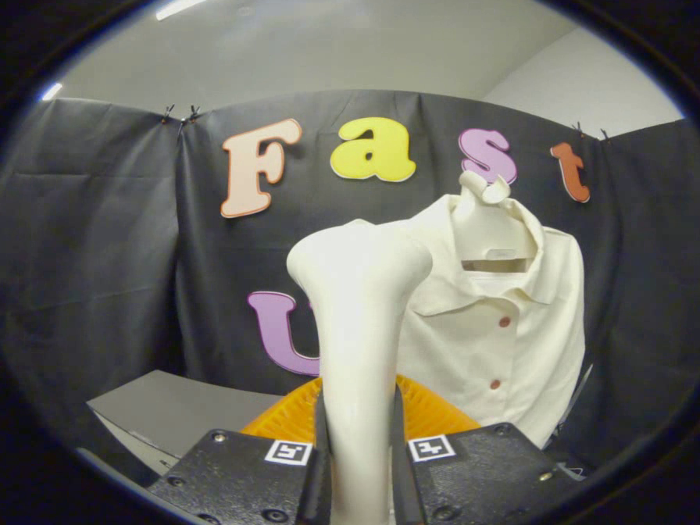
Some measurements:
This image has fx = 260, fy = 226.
Is the surface at (312, 126) at less than 40 centimetres from the camera? Yes or no? -> no
depth of the surface at (316, 392)
No need to be exact. -> ~11 centimetres
Find the real distance, not the image one, between the surface at (251, 279) and the cream button-front shirt at (512, 330). No need to be exact. -> ~64 centimetres
depth check: the surface at (244, 257) vs the cream button-front shirt at (512, 330), which is farther -> the surface at (244, 257)
Of the surface at (251, 279) and the surface at (569, 241), which has the smaller depth? -> the surface at (569, 241)
Is the surface at (153, 362) farther from the camera than the surface at (395, 90), or is it the other way around? -> the surface at (395, 90)
How far apart, point to point, are the surface at (312, 126) and the surface at (244, 257)? No need to be exact. -> ~49 centimetres
